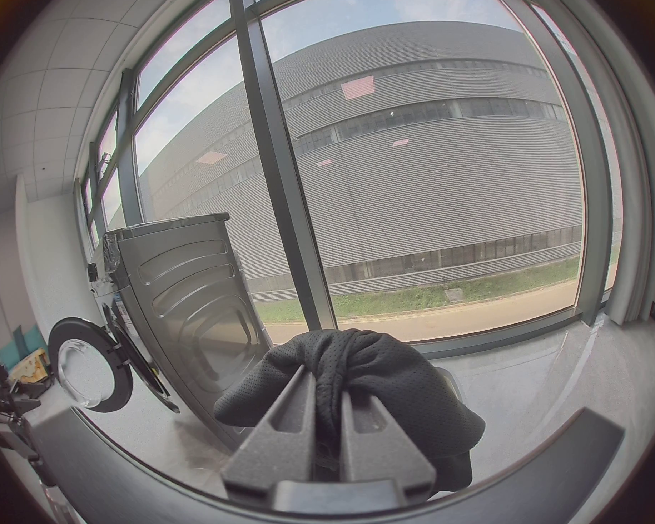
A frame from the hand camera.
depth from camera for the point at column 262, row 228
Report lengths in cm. 84.7 cm
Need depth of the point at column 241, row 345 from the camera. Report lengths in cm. 55.9 cm
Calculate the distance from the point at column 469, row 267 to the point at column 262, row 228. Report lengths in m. 0.936 m
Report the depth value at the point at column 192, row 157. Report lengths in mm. 848 mm
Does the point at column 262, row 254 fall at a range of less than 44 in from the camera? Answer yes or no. yes
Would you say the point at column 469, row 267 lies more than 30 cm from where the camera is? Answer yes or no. yes
